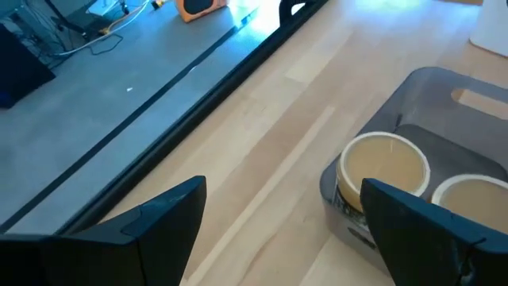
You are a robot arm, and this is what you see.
Prompt: Tell me whether the tan lid at (382,157) sits left of the fingers.
Response: No

Prompt: Along the direction of approach, how far does the tan lid at (382,157) lie ahead of the tips?
Response: 7.1 centimetres or so.

